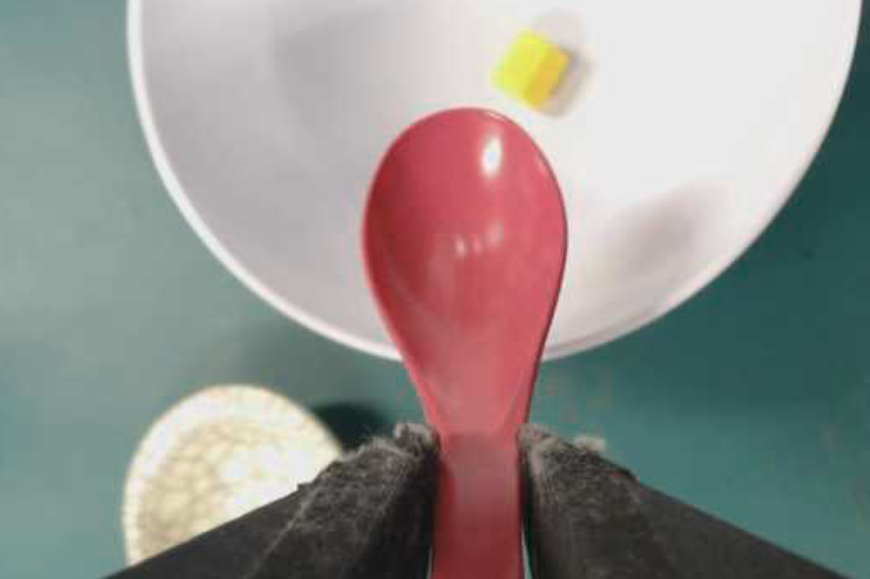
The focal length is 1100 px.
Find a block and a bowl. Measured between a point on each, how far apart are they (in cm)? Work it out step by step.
Block: at (530, 66), depth ≈ 25.9 cm
Bowl: at (269, 143), depth ≈ 25.8 cm
Gap in the image plane ≈ 6.4 cm
Depth gap = 25.9 - 25.8 = 0.1 cm
Total distance = sqrt(gap in the image plane^2 + depth gap^2) = sqrt(6.4^2 + 0.1^2) = 6.4 cm
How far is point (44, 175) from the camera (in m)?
0.310
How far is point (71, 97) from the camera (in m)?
0.309
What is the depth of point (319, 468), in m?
0.271
